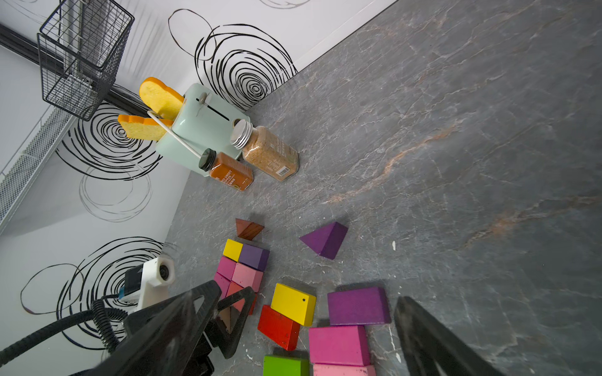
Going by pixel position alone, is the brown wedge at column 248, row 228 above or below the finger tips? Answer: In the picture, the brown wedge at column 248, row 228 is above the finger tips.
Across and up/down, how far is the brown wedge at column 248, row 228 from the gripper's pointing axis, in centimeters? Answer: The in-plane displacement from the gripper axis to the brown wedge at column 248, row 228 amounts to 8.4cm to the left and 13.4cm down.
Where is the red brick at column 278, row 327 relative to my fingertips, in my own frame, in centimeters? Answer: 2.1cm to the left, 17.2cm down and 9.8cm forward to reach the red brick at column 278, row 327.
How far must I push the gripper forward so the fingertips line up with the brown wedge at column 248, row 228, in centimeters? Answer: About 23.3cm, forward only.
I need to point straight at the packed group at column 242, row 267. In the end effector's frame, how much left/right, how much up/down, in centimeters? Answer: The in-plane displacement from the gripper axis to the packed group at column 242, row 267 amounts to 9.0cm to the left and 18.2cm down.
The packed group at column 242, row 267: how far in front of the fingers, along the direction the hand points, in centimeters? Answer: 19.7cm more.
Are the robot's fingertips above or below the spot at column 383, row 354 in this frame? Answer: In the frame, the robot's fingertips are above the spot at column 383, row 354.
